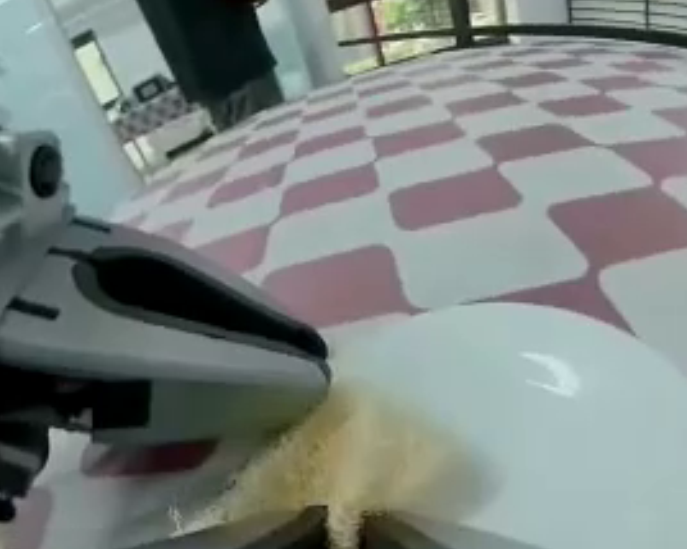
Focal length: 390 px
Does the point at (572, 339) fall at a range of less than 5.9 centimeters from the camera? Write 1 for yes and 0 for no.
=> 0
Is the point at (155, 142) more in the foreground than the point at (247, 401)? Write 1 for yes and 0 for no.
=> 0
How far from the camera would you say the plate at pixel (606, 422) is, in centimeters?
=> About 10.7 centimeters from the camera.
